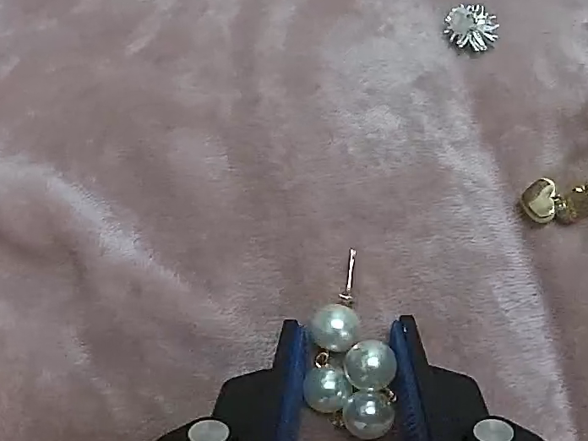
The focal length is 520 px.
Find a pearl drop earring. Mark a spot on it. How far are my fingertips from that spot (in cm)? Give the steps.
Where the fingertips would meet: at (338, 342), depth ≈ 13.1 cm
Pearl drop earring: at (345, 385), depth ≈ 11.1 cm
Ahead = object depth - fingertip depth = 11.1 - 13.1 = -2.0 cm
Right of the fingertips ≈ 0.2 cm
Down from the fingertips ≈ 0.5 cm
Total distance = √(ahead² + right² + down²) = √((-2.0)² + 0.2² + 0.5²) = 2.1 cm
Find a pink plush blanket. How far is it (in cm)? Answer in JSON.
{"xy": [13, 156], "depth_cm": 12.9}
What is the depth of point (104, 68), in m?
0.146
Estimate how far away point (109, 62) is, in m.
0.148
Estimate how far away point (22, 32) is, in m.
0.155
